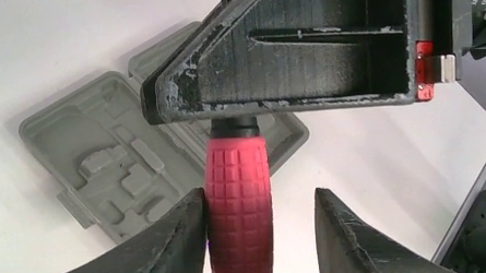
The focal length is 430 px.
Prompt: does the grey tool case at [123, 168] fall within 0.1 m of gripper tips
Reply YES or NO.
Response: NO

Prompt: does the thin red-handled screwdriver fall within 0.054 m of gripper tips
Reply YES or NO.
Response: YES

